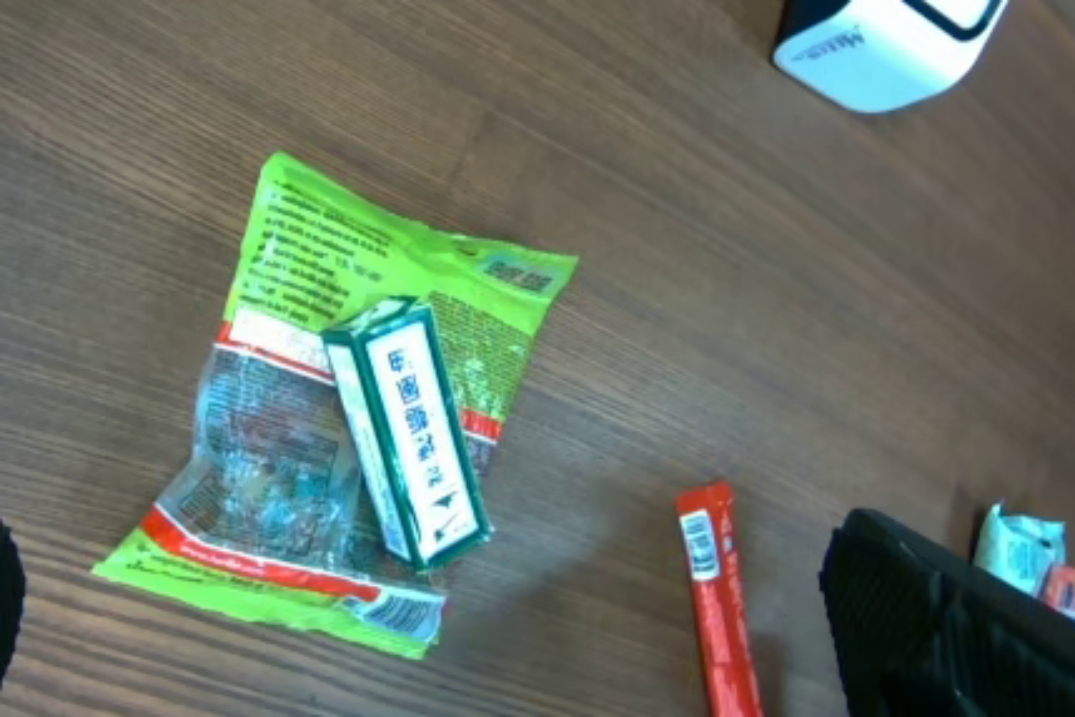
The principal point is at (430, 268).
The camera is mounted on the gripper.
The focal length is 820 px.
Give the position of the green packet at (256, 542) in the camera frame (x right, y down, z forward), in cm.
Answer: (-5.9, 9.5, 28.2)
